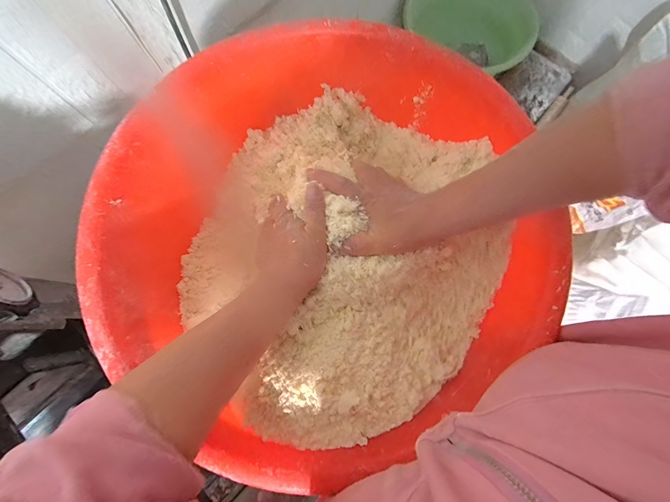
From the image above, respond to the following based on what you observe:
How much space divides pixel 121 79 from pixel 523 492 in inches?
29.68

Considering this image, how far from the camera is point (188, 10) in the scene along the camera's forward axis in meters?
0.535

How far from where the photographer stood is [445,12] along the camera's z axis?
1147mm

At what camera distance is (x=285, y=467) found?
24.0 centimetres

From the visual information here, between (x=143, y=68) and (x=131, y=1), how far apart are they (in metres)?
0.101

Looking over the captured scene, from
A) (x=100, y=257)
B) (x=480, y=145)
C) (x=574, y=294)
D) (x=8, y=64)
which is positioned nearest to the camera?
(x=100, y=257)

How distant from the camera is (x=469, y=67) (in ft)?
1.064

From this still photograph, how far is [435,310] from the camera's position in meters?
0.337

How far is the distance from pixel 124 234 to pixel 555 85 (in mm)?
1530

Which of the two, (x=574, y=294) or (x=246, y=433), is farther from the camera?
(x=574, y=294)

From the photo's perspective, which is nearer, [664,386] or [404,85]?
[664,386]

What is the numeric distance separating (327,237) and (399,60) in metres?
0.243

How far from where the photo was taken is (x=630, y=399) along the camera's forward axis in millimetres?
146

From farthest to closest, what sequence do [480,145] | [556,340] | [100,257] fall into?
[480,145] > [100,257] > [556,340]

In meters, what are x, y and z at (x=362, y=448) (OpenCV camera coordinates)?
(0.024, 0.172, 0.255)

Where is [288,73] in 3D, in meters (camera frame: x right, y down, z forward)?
(-0.061, -0.235, 0.387)

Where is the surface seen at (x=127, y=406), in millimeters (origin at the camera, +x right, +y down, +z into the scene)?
(-120, 90, 169)

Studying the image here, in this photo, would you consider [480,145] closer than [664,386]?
No

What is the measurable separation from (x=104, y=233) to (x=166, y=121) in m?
0.146

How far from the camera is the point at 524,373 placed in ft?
0.695

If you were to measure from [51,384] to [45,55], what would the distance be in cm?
54.1

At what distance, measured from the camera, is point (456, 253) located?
0.339 metres

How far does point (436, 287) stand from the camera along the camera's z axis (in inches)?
13.31
